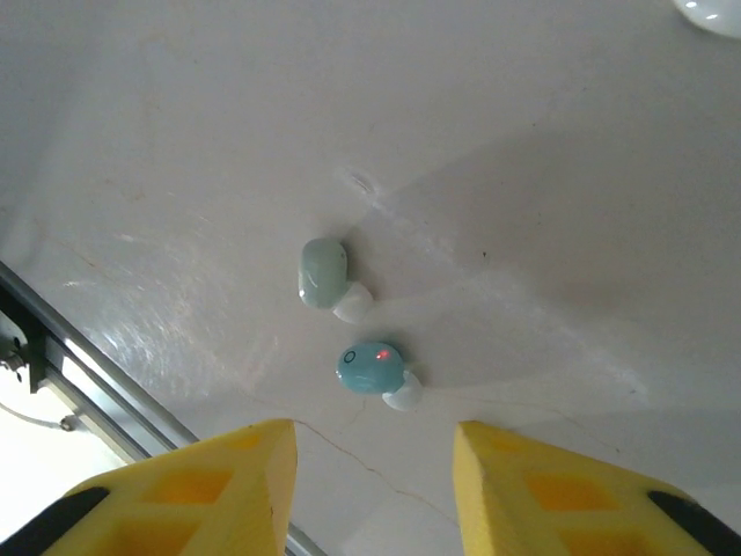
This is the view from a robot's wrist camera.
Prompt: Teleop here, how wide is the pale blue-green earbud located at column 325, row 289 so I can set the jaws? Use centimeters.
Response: 1.5 cm.

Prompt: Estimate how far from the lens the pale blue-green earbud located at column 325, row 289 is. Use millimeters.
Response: 131 mm.

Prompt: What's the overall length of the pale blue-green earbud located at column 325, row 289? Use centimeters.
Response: 2.6 cm.

